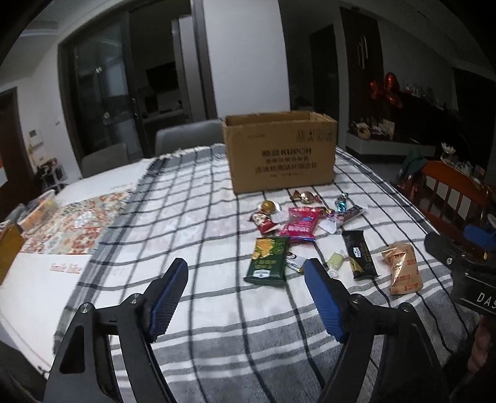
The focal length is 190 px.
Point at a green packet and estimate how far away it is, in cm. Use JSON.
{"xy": [266, 270], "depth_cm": 22.9}
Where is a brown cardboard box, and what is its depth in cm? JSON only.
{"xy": [281, 150], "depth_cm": 35.9}
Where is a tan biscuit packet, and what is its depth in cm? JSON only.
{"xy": [400, 255], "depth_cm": 18.8}
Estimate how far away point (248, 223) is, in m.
0.336
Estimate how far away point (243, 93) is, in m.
1.293
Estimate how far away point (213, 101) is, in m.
1.313
